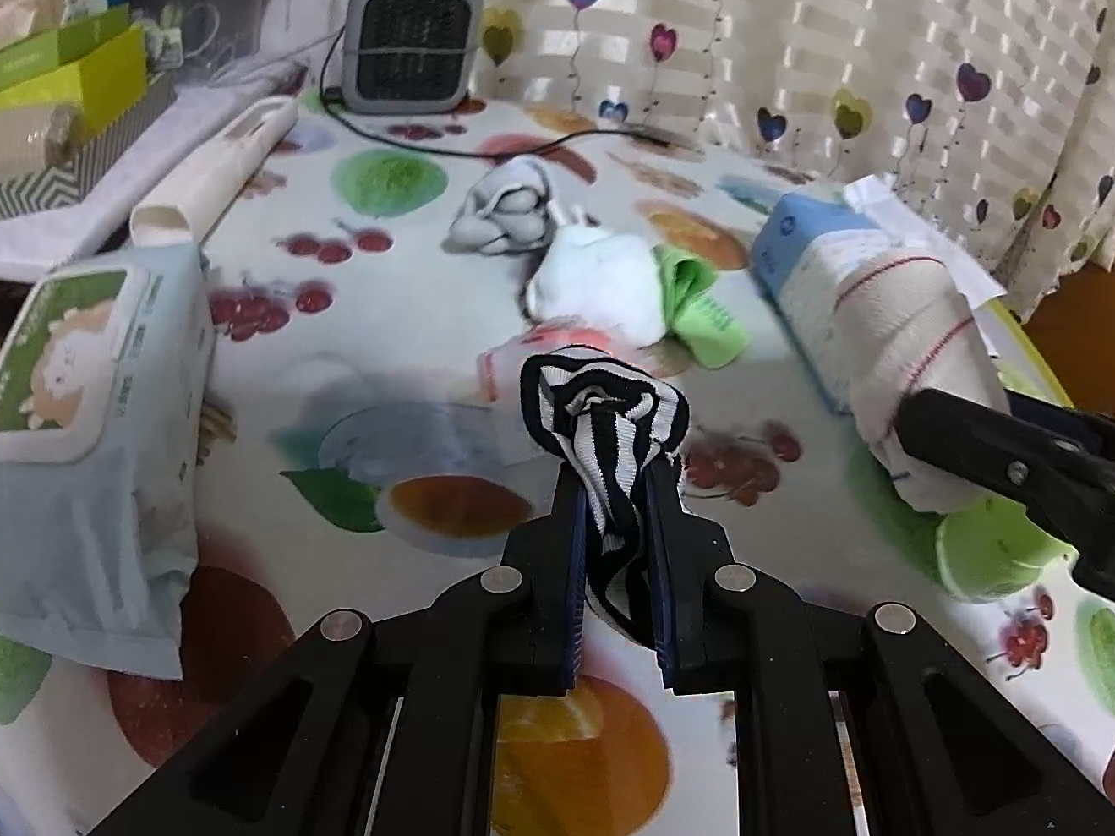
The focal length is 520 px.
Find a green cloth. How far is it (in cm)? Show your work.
Position in the image: (693, 315)
Edges: (666, 244), (723, 366)
Span in pixels = √((723 − 666)² + (366 − 244)²) = 135 px
Physical span ≈ 7.1 cm
Distance = focal length × physical span ÷ span in pixels = 520 × 7.1 ÷ 135 = 27.3 cm
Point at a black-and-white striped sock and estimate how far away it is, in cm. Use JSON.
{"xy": [594, 411], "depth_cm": 11.5}
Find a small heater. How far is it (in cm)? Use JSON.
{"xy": [411, 33], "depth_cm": 35.6}
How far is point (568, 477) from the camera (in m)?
0.109
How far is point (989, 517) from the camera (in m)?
0.180
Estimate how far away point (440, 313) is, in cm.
24.5
